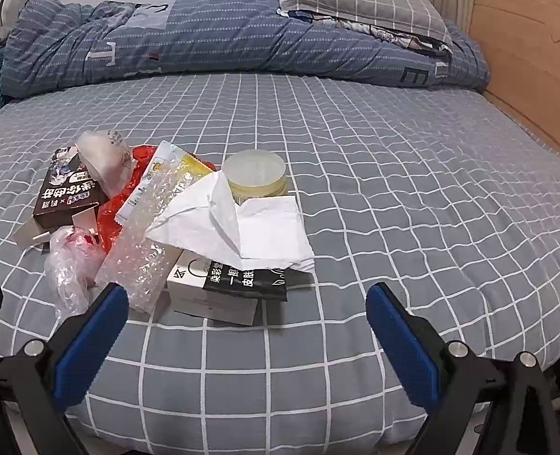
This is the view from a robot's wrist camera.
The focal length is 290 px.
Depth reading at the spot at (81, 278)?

212mm

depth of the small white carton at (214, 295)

213mm

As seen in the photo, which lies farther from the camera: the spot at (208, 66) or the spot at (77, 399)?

the spot at (208, 66)

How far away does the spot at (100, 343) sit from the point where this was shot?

78mm

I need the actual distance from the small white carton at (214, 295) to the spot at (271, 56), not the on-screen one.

827mm

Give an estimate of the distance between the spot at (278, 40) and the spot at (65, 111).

673mm

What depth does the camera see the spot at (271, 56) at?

800mm

